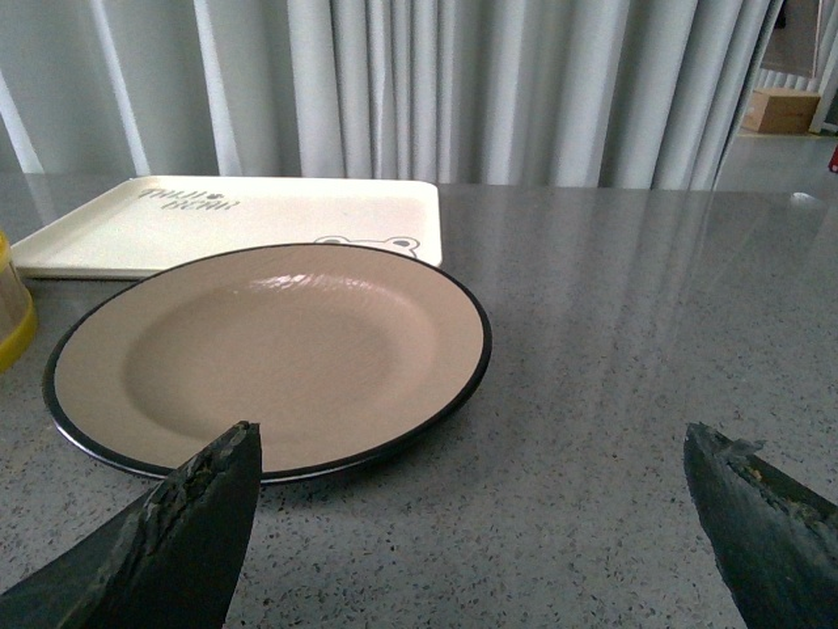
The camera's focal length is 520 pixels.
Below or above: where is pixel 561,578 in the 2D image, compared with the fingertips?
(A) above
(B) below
B
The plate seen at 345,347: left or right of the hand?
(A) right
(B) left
B
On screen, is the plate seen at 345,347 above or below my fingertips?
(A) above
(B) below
A
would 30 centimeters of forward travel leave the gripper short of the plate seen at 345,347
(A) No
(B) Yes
A
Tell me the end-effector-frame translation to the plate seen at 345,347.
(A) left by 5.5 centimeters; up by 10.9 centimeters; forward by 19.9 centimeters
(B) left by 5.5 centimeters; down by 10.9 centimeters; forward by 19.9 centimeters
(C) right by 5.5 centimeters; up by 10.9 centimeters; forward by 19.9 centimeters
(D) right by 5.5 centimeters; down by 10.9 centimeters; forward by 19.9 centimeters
B
